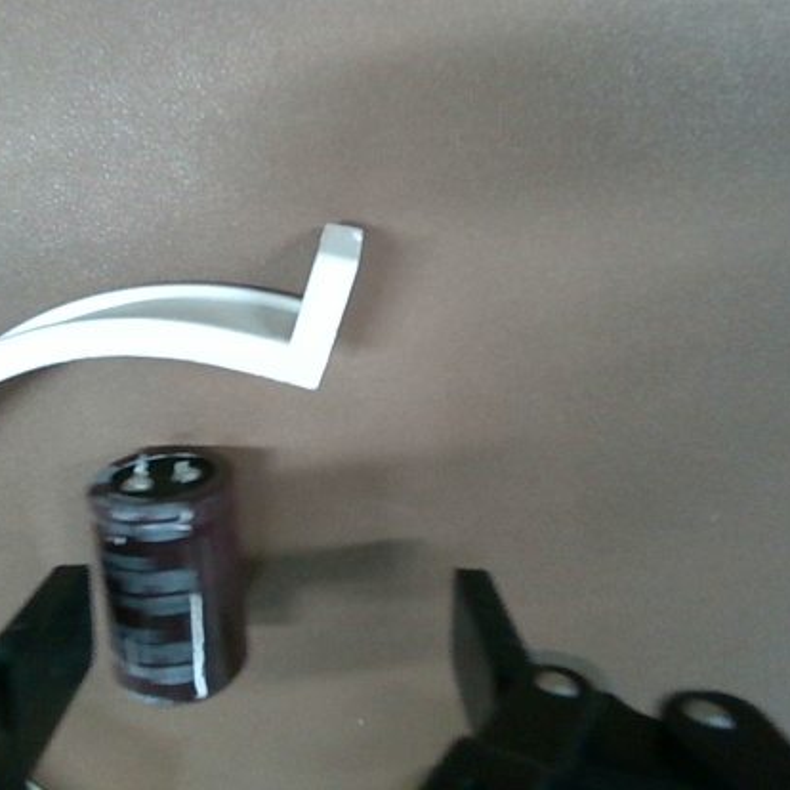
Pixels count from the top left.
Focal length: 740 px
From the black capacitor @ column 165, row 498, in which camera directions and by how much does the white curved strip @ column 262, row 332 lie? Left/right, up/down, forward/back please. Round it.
right: 2 centimetres, then up: 3 centimetres, then back: 0 centimetres
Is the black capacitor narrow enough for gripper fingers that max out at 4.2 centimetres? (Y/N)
Y
